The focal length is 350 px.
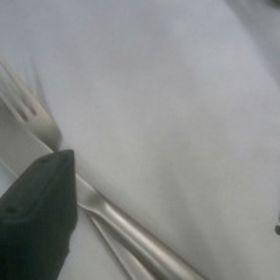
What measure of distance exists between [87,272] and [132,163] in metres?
0.058

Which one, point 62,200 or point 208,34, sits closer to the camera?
point 62,200

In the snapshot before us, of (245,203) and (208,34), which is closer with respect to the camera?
(245,203)

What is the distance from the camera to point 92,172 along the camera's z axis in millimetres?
183

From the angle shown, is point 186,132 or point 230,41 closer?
point 186,132

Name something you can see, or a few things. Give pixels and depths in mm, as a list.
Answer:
- knife [8, 137]: 174 mm

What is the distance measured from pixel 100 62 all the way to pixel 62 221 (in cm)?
14.2

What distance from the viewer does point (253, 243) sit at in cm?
16.1

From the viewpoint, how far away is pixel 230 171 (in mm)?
177

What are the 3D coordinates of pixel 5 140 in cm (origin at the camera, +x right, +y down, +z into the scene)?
(-6.6, 0.1, 17.4)

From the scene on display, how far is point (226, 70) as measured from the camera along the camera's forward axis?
7.98 inches

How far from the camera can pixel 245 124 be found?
0.614ft

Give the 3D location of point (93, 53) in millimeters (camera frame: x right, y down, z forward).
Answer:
(-28, -52, 214)

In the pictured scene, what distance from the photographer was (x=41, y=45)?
22.0cm

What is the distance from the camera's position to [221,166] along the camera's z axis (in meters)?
0.179

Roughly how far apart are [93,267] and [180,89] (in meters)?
0.106

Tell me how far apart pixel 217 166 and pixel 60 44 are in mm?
122

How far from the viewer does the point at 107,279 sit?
16.0 centimetres
